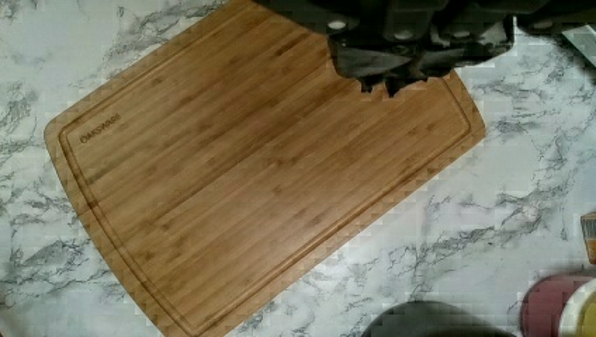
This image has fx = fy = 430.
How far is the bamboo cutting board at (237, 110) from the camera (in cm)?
47.6
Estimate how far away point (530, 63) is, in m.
0.51
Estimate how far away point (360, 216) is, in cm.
45.9
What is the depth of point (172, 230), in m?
0.45
